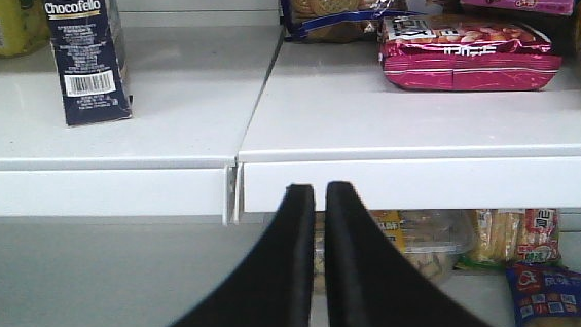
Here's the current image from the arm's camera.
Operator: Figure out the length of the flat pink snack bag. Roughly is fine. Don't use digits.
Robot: Five inches.
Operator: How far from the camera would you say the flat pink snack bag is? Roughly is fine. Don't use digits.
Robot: Fourteen inches.
